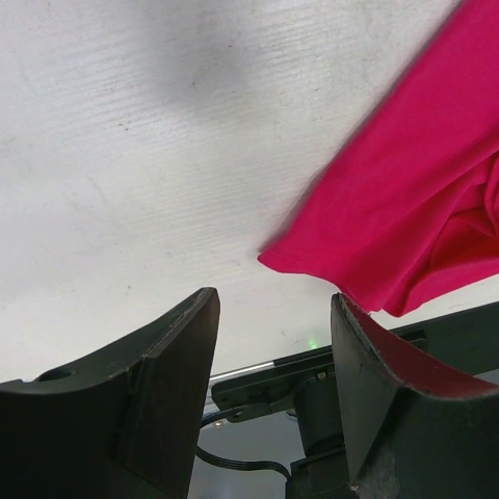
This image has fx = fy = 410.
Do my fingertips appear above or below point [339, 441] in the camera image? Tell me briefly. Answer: The fingertips appear above point [339, 441] in the camera image.
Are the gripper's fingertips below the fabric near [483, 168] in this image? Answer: Yes.
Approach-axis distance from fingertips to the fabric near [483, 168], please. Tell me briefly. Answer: About 10.5 cm, forward only.
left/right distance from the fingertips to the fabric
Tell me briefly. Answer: 11.6 cm right or so.
